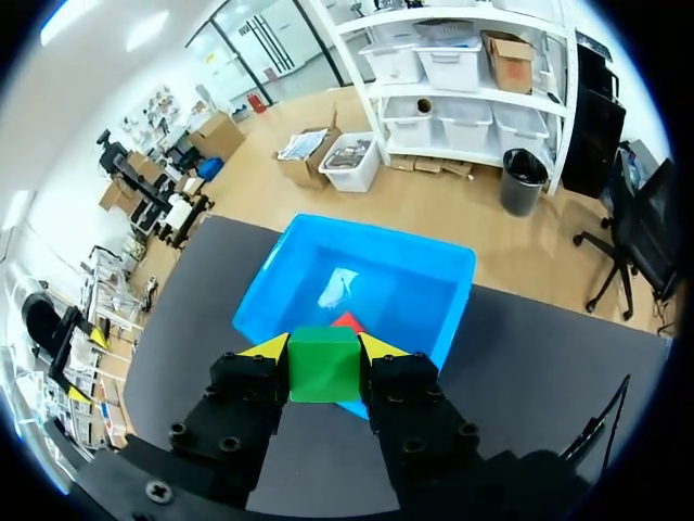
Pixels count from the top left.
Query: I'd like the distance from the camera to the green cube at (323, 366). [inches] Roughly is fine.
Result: 4 inches
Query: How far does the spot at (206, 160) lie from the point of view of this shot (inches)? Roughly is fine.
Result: 114 inches
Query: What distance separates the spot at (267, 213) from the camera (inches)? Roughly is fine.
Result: 67 inches
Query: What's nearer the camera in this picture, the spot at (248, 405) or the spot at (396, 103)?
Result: the spot at (248, 405)
